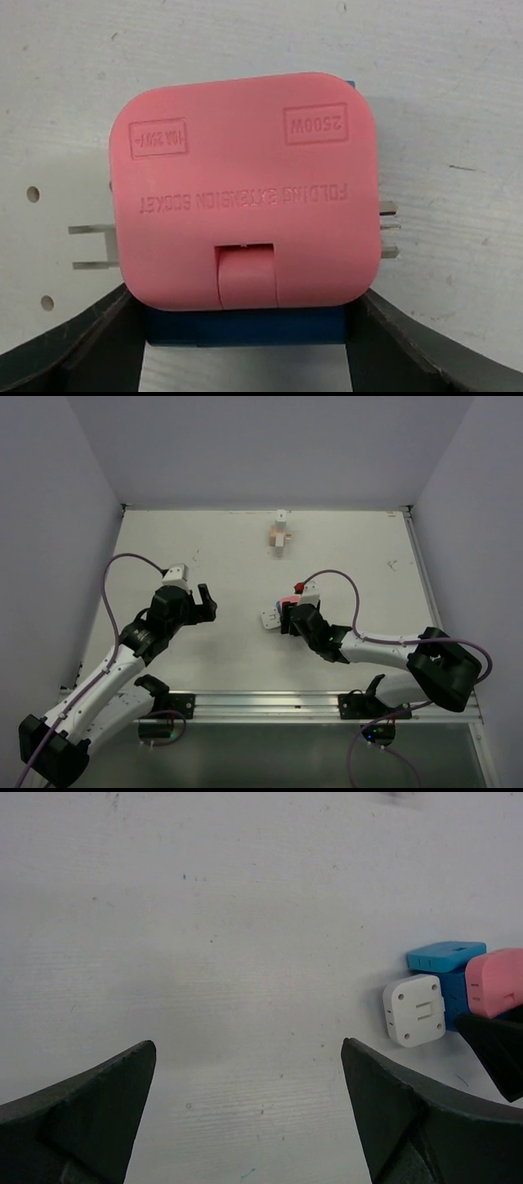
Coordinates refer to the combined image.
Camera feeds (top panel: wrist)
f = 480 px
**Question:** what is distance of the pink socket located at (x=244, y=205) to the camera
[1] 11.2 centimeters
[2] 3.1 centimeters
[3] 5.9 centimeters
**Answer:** 1

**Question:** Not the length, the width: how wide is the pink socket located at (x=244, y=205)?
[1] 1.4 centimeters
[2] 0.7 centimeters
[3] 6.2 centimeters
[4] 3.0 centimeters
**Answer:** 3

